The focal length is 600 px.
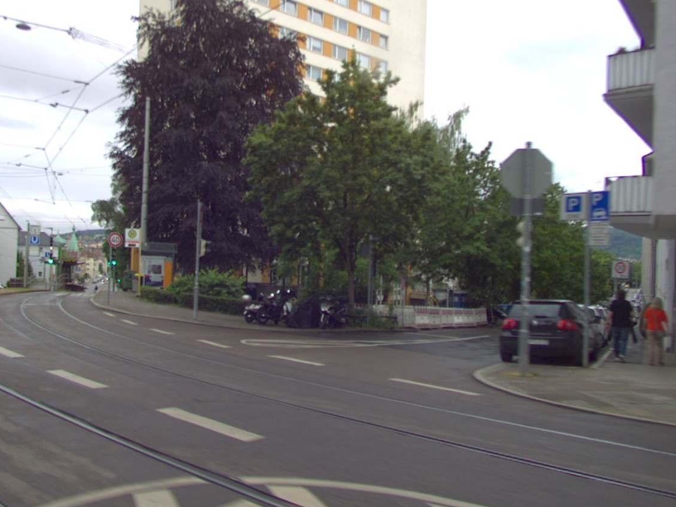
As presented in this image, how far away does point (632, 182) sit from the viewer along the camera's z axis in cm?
1481

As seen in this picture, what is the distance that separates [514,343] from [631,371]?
2.66 m

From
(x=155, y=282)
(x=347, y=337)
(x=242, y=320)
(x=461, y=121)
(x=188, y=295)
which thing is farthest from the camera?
(x=461, y=121)

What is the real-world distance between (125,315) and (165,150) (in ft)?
72.2

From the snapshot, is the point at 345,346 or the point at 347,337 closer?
the point at 345,346

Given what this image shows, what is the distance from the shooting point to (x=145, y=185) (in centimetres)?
3530

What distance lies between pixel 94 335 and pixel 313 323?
1023 centimetres

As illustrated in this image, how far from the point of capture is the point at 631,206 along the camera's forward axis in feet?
48.4

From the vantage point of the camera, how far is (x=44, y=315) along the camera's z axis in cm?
1697

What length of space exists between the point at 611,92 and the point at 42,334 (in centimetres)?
1401

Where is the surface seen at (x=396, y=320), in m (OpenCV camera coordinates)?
(2.18, 2.52, 24.15)

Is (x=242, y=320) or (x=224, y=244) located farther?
(x=224, y=244)

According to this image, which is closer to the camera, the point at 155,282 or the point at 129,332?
the point at 129,332

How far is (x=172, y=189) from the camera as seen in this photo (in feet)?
121

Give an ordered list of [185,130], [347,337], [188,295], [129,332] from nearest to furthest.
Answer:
1. [129,332]
2. [347,337]
3. [188,295]
4. [185,130]

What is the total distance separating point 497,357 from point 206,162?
23571 mm

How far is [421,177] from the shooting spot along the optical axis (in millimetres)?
22233

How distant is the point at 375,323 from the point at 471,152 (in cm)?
2116

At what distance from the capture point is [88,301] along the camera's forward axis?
78.5ft

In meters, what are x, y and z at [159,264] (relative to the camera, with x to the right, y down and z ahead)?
(-10.58, 0.67, 34.67)

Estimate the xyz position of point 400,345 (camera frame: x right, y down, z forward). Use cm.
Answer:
(160, 236, 1643)

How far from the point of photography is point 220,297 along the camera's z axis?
26.1 metres

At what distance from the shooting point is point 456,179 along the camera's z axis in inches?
1470
